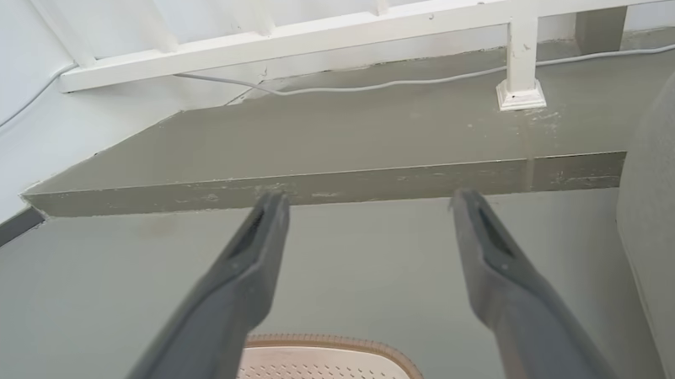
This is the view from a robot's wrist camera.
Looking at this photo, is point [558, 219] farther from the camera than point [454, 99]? no
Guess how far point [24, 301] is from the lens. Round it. 77 cm
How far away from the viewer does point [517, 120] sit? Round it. 64 cm
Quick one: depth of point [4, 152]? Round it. 83 cm
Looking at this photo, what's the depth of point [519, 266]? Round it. 8 cm
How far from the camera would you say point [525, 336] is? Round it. 7 cm
